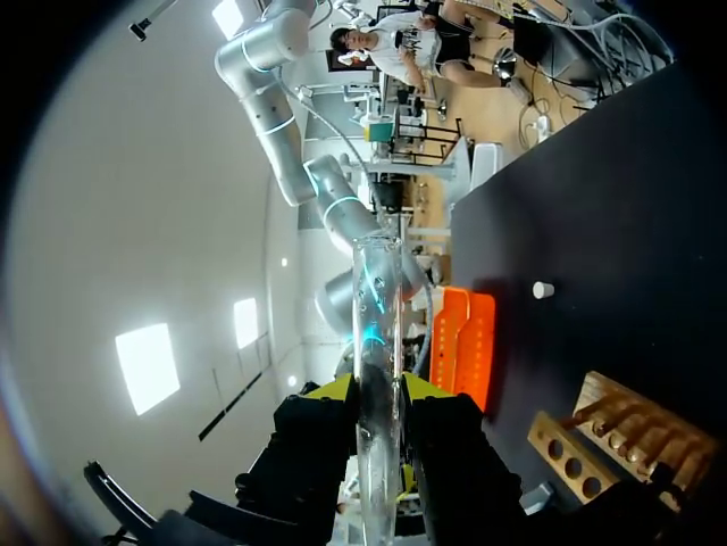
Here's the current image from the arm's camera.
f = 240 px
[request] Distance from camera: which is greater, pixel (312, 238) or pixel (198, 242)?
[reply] pixel (312, 238)
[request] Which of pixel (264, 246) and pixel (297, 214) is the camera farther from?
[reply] pixel (297, 214)
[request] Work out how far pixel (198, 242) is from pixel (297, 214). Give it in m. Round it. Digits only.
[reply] 3.4
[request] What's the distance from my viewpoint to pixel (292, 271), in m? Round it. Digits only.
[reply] 4.9
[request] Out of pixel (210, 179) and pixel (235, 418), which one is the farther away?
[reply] pixel (235, 418)
